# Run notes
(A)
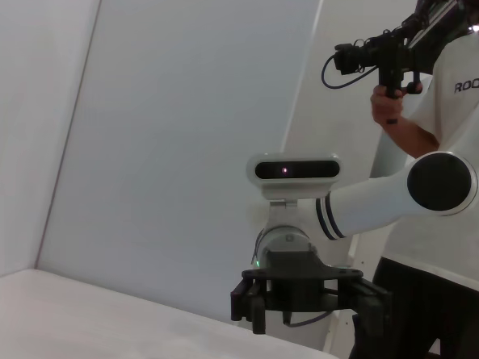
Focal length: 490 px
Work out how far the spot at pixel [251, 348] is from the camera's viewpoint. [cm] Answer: Maybe 78.5 cm.
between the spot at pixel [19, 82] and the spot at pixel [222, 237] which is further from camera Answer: Looks like the spot at pixel [222, 237].
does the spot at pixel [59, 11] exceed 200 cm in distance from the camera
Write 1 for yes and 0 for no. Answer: 0
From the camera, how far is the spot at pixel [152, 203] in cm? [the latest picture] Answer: Around 89.3 cm.
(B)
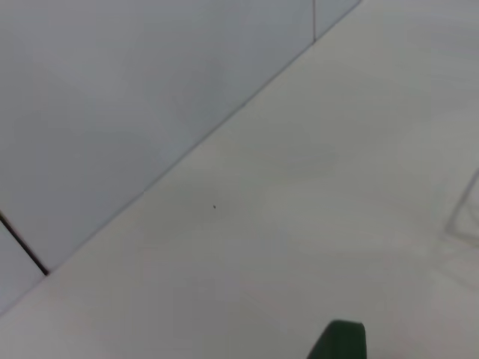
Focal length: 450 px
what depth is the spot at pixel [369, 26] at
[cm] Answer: I'd estimate 56.3 cm.
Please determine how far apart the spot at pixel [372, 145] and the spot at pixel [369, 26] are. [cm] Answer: Around 21.6 cm, point to point.
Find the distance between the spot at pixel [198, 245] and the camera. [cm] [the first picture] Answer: I'd estimate 89.1 cm.
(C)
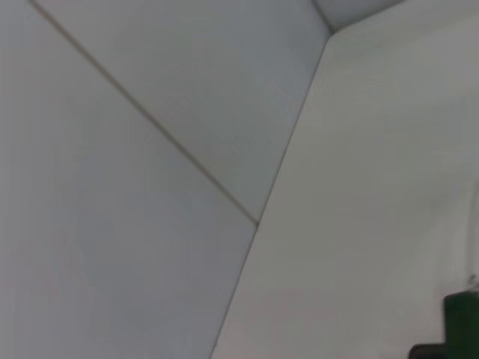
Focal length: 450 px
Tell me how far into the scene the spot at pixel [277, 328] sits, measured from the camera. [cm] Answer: 39.8 cm, roughly.
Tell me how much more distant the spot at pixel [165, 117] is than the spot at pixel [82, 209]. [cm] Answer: 8.1 cm behind.
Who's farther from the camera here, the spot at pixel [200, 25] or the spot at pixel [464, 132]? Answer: I think the spot at pixel [200, 25].
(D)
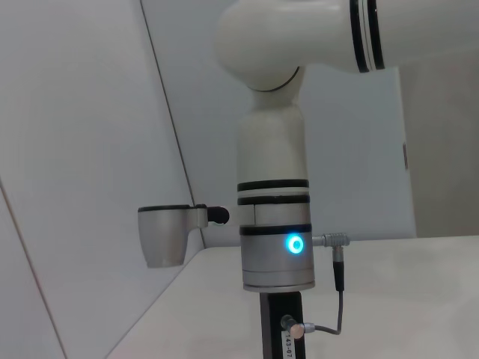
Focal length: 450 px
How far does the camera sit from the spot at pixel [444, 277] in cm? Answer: 62.9 cm.
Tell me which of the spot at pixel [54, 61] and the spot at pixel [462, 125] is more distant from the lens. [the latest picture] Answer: The more distant is the spot at pixel [462, 125].
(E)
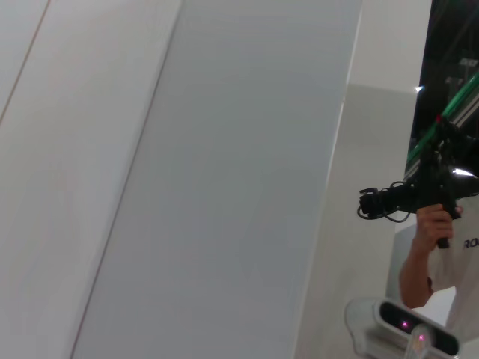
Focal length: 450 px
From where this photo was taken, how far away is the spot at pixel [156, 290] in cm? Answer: 83.5 cm from the camera.
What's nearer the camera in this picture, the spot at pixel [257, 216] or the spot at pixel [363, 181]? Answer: The nearer one is the spot at pixel [257, 216].
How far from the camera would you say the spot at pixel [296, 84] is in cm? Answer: The camera is 90.7 cm from the spot at pixel [296, 84].
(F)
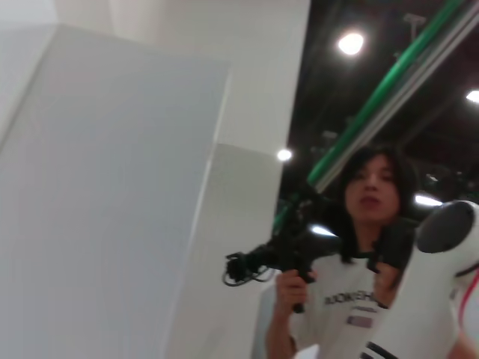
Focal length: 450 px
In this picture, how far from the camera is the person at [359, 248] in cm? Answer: That's 113.1 cm.
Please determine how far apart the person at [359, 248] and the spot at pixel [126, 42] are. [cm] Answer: ~72.3 cm
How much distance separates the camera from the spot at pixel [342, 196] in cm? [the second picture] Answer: It's about 38.1 cm away.
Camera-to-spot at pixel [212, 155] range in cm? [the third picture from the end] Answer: The depth is 82.0 cm.
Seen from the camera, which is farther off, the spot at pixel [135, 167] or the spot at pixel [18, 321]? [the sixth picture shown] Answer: The spot at pixel [135, 167] is the farther one.
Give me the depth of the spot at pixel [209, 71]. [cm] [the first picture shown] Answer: Its depth is about 87.7 cm.
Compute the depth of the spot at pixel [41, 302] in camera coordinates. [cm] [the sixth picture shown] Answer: Somewhere near 75.2 cm.
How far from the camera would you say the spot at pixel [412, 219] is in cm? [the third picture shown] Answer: Roughly 38.7 cm.
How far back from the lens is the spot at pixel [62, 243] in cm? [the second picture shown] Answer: It's 36.9 cm away.
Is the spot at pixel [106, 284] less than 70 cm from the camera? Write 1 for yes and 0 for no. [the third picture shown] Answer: 1
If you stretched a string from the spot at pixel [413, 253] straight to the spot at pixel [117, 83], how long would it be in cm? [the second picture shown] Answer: Approximately 25.4 cm.
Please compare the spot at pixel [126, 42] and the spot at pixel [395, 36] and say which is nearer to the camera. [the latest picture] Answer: The spot at pixel [126, 42] sits closer.
